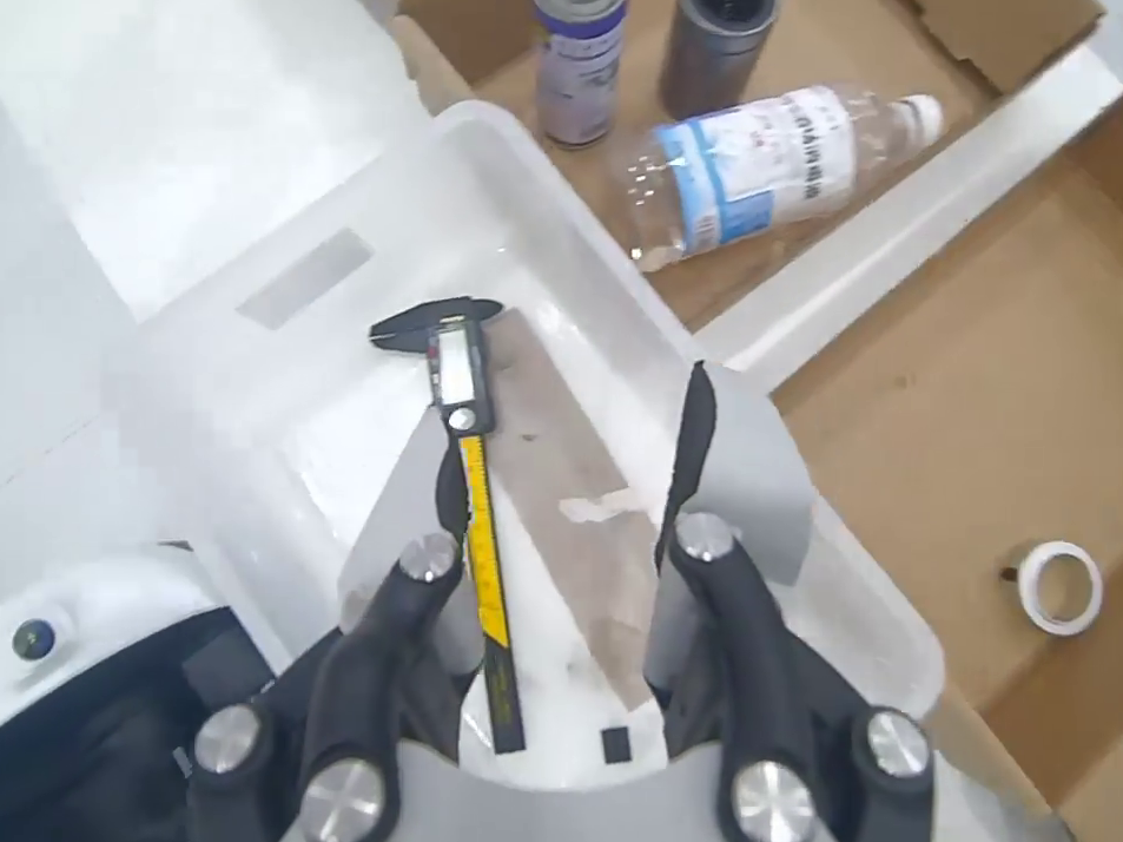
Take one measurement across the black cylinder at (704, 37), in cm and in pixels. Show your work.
True size ≈ 4.8 cm
Edges: (669, 30), (763, 49)
Size in the image = √((763 − 669)² + (49 − 30)²) = 96 px
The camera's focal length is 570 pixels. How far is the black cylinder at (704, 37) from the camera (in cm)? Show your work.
Depth = focal length × true size ÷ size in the image = 570 × 4.8 ÷ 96 = 28.5 cm
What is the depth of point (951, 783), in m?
0.284
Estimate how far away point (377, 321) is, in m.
0.314
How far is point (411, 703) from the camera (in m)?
0.071
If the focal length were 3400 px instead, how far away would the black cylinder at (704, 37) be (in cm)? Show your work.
Depth = focal length × true size ÷ size in the image = 3400 × 4.8 ÷ 96 = 170.0 cm
